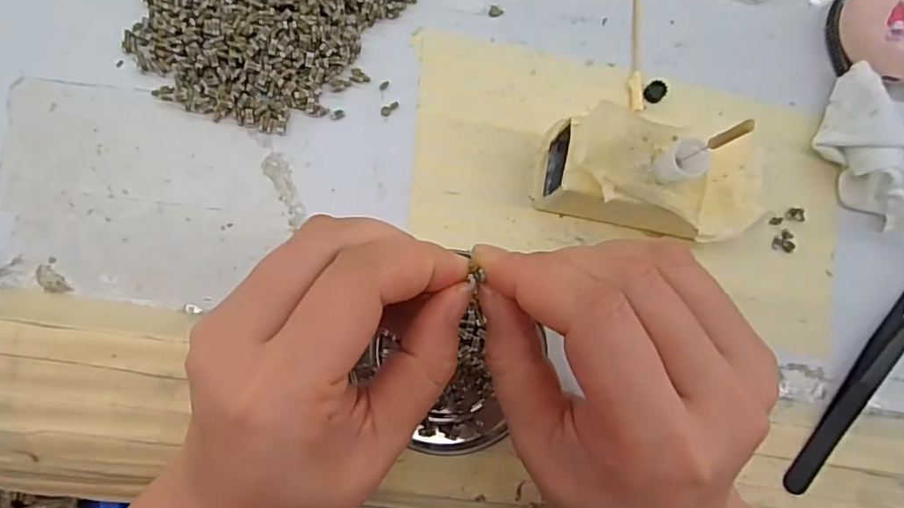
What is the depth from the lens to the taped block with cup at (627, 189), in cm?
21.8
